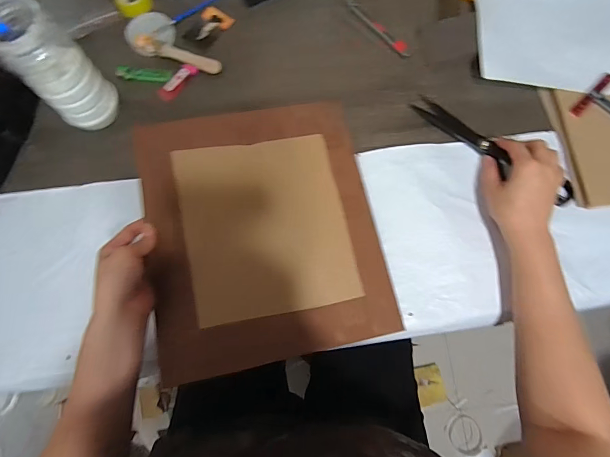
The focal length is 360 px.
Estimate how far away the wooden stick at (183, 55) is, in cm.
56.3
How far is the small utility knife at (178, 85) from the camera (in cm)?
55.6
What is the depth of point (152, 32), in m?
0.564
